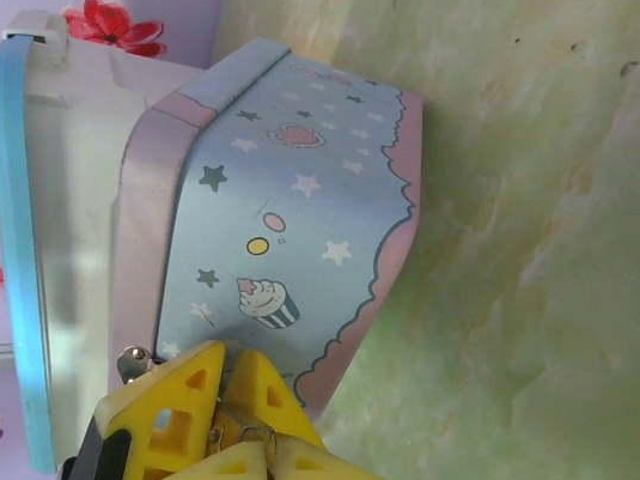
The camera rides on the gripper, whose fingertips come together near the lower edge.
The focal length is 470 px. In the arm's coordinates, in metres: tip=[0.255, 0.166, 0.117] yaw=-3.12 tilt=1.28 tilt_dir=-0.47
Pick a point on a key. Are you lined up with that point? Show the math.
Key: pixel (255, 431)
Spot straight below the gripper: (633, 413)
Gap right in the image ≈ -0.011 m
Gap up in the image ≈ 0.004 m
Image right, in the arm's axes = (cos(yaw), sin(yaw)) = (cos(-3.12), sin(-3.12)) = (-1.000, -0.022)
Image up, in the arm's axes = (-sin(yaw), cos(yaw)) = (0.022, -1.000)
Move = gap right × image right + gap up × image up = -0.011 × (-1.000, -0.022) + 0.004 × (0.022, -1.000) = (0.011, -0.004) m
Goal = tip + move = (0.255, 0.166) + (0.011, -0.004) = (0.266, 0.162) m
Distance to move = √(0.011² + (-0.004)²) = 0.012 m
Lined up (within 0.02 m)? 0.012 < 0.02, so yes
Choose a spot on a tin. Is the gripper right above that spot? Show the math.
Tin: pixel (293, 223)
Spot straight below the gripper: (633, 413)
Gap right in the image ≈ -0.019 m
Gap up in the image ≈ 0.052 m
Image right, in the arm's axes = (cos(yaw), sin(yaw)) = (cos(-3.12), sin(-3.12)) = (-1.000, -0.022)
Image up, in the arm's axes = (-sin(yaw), cos(yaw)) = (0.022, -1.000)
Move = gap right × image right + gap up × image up = -0.019 × (-1.000, -0.022) + 0.052 × (0.022, -1.000) = (0.020, -0.052) m
Goal = tip + move = (0.255, 0.166) + (0.020, -0.052) = (0.275, 0.114) m
Distance to move = √(0.020² + (-0.052)²) = 0.056 m
Lined up (within 0.02 m)? 0.056 ≥ 0.02, so no
